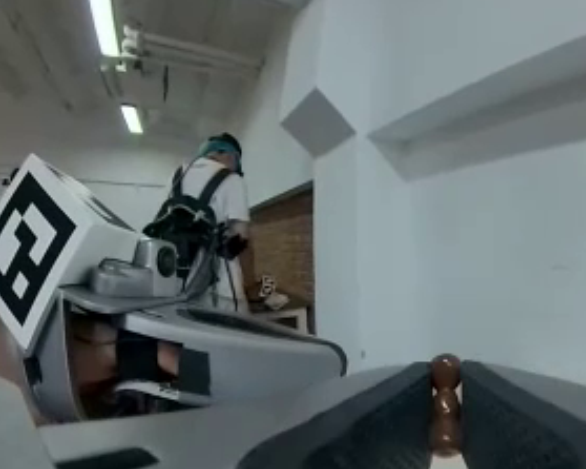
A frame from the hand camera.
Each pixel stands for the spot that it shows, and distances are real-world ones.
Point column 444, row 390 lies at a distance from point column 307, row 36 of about 141.2 cm.
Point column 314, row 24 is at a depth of 117.4 cm.
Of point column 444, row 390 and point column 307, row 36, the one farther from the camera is point column 307, row 36.
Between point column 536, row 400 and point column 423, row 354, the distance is 109.5 cm.
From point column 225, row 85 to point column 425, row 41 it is 407.5 cm.
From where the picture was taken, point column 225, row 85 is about 436.8 cm away.
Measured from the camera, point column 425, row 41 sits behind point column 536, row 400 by 72.2 cm.
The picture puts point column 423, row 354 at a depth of 102.0 cm.
